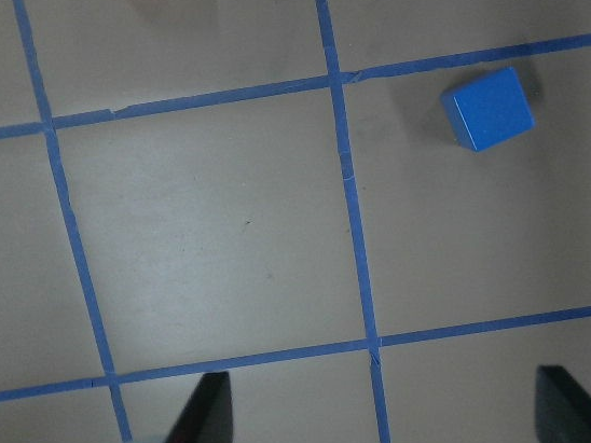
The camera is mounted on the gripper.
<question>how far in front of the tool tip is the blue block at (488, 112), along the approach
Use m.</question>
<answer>Approx. 0.228 metres.</answer>
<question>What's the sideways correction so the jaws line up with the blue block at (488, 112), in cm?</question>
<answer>9.6 centimetres right.</answer>
